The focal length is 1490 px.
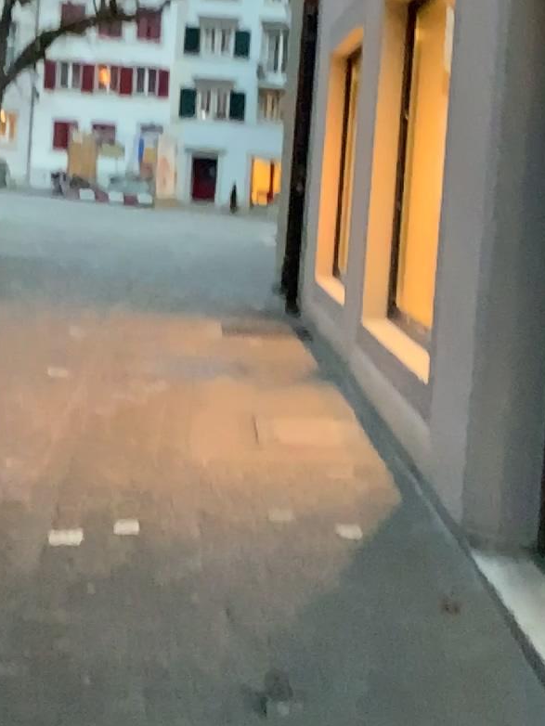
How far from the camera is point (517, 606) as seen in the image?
3.79 m

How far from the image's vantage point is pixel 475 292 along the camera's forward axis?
444cm

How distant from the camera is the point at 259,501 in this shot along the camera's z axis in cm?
485

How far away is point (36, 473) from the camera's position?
484 cm

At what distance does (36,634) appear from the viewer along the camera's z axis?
361 cm
